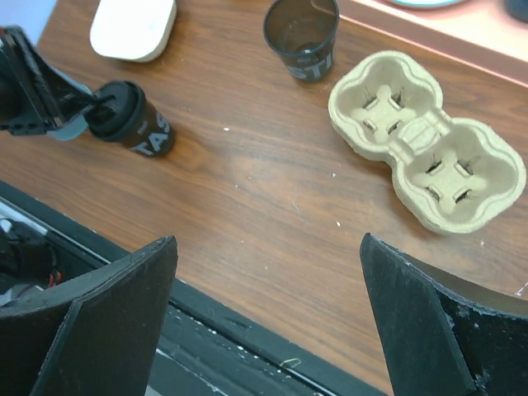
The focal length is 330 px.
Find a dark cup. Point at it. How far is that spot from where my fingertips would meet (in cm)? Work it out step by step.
Where the fingertips would meet: pixel (267, 242), depth ≈ 14.9 cm
Dark cup: pixel (299, 26), depth ≈ 42.4 cm
Forward = object depth - fingertip depth = 42.4 - 14.9 = 27.5 cm
Right of the fingertips ≈ 4.0 cm
Down from the fingertips ≈ -25.0 cm
Total distance = √(forward² + right² + down²) = √(27.5² + 4.0² + (-25.0)²) = 37.4 cm
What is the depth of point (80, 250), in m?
0.523
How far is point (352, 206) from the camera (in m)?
0.417
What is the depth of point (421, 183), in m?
0.366
